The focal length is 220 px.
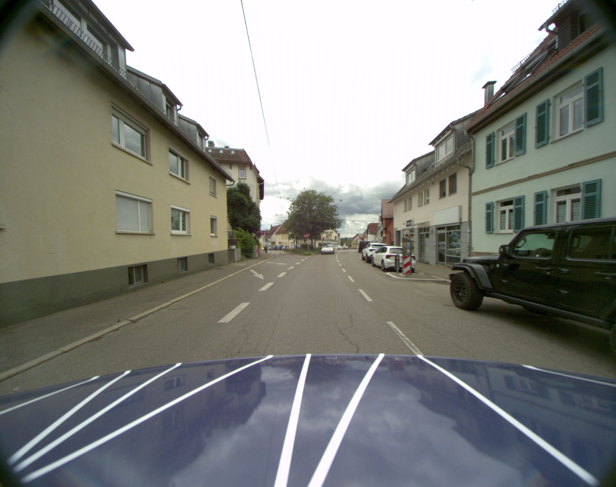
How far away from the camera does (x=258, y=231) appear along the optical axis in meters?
28.1

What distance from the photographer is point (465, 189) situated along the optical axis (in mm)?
11424

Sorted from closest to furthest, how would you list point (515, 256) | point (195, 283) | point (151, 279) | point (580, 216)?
point (515, 256) < point (580, 216) < point (151, 279) < point (195, 283)

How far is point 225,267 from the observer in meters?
16.7

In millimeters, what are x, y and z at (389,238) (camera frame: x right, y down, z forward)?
(12833, -1205, 34457)

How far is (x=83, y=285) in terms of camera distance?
6.00 metres

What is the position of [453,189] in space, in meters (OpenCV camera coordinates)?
(8.56, -3.34, 12.87)

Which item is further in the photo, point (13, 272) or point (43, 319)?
point (43, 319)

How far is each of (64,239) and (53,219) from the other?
54cm

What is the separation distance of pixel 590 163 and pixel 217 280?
1406 cm

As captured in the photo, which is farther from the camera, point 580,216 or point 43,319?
point 580,216

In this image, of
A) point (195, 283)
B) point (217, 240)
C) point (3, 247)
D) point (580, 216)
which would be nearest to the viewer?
point (3, 247)

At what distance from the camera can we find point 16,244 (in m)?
4.61

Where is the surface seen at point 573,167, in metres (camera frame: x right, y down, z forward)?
(8.05, -2.40, 6.59)

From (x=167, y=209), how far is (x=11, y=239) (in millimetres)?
5516

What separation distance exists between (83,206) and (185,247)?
5346mm

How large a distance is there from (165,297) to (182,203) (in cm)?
559

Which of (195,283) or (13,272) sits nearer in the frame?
(13,272)

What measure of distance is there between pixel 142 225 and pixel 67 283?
3.44m

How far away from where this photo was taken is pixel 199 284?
31.8 ft

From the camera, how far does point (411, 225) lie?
19023mm

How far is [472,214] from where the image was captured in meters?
10.9

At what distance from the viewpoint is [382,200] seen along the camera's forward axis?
3953 centimetres
